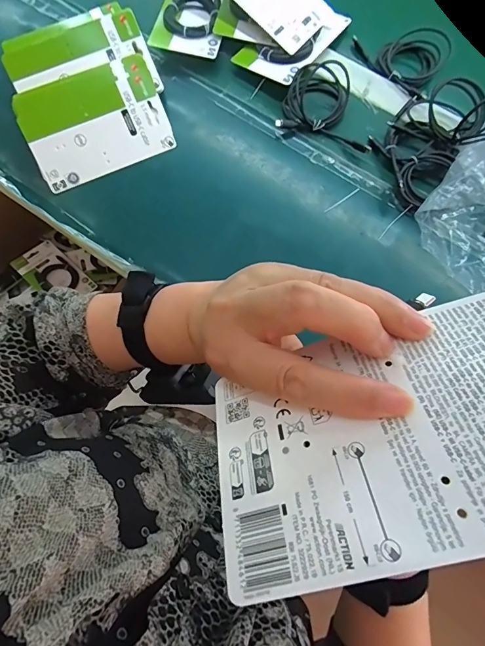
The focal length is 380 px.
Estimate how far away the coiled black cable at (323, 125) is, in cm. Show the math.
Edges: (298, 70), (370, 150)
Actual size ≈ 14.5 cm
Size in the image = √((370 − 298)² + (150 − 70)²) = 108 px
Depth = focal length × actual size / size in the image = 380 × 14.5 / 108 = 51.0 cm
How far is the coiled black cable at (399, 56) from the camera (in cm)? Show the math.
Edges: (352, 47), (451, 47)
Actual size ≈ 14.6 cm
Size in the image = 451 − 352 = 99 px
Depth = focal length × actual size / size in the image = 380 × 14.6 / 99 = 56.0 cm
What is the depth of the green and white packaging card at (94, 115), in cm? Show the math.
Edges: (28, 147), (159, 95)
Actual size ≈ 19.0 cm
Size in the image = √((159 − 28)² + (147 − 95)²) = 141 px
Depth = focal length × actual size / size in the image = 380 × 19.0 / 141 = 51.2 cm
